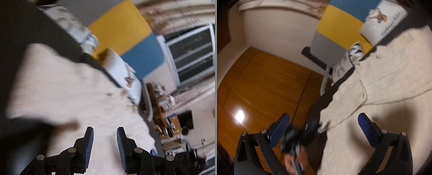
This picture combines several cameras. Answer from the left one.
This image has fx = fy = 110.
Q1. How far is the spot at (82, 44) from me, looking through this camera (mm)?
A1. Approximately 588 mm.

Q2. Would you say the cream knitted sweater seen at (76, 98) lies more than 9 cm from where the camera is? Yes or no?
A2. Yes.

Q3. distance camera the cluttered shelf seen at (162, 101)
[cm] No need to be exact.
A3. Approximately 132 cm.

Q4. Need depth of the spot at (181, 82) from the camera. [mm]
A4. Approximately 1585 mm.

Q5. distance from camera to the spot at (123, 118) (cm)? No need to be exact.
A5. Approximately 32 cm.

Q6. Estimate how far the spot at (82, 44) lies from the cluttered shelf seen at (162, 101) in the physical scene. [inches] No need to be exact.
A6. Approximately 49 in.

